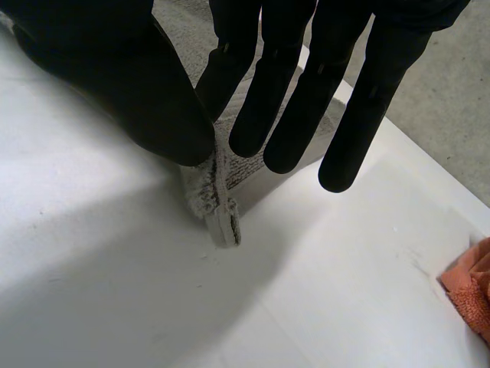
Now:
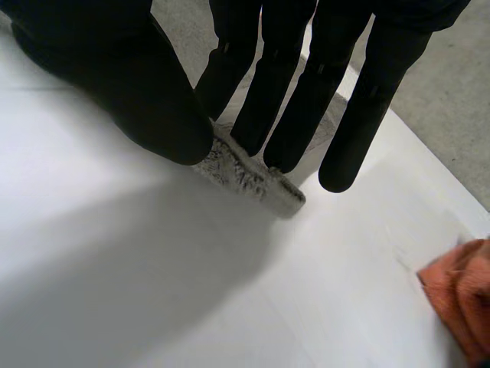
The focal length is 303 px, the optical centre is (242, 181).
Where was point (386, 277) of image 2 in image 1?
[406, 285]
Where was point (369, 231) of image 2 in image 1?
[380, 235]
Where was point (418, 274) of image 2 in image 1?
[439, 279]
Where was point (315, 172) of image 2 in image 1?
[315, 172]
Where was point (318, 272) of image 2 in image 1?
[332, 285]
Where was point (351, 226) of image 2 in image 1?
[360, 230]
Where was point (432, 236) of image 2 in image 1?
[444, 236]
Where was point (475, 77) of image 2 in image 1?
[462, 72]
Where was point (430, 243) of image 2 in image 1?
[443, 244]
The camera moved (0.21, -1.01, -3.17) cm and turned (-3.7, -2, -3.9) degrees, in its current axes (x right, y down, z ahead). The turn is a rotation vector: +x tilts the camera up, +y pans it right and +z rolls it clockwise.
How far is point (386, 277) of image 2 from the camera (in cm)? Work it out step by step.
Match in image 1: (406, 285)
Lens distortion: small
Without the rotation = (406, 285) rotated by (3.7, 2, 3.9) degrees = (409, 276)
Disparity in x = 409 - 386 = 23 px
Pixels from centre = 409 - 242 = 167 px
Depth = (focal length * move right - pixels from centre * move ahead) / disparity = (303 * 0.21 - 167 * (-3.17)) / 23 = (63.63 - (-529.39)) / 23 = 593.02 / 23 = 25.8 cm
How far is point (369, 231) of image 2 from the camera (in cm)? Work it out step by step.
Match in image 1: (380, 235)
Lens distortion: small
Without the rotation = (380, 235) rotated by (3.7, 2, 3.9) degrees = (388, 225)
Disparity in x = 388 - 369 = 19 px
Pixels from centre = 388 - 242 = 146 px
Depth = (focal length * move right - pixels from centre * move ahead) / disparity = (303 * 0.21 - 146 * (-3.17)) / 19 = (63.63 - (-462.82)) / 19 = 526.45 / 19 = 27.7 cm
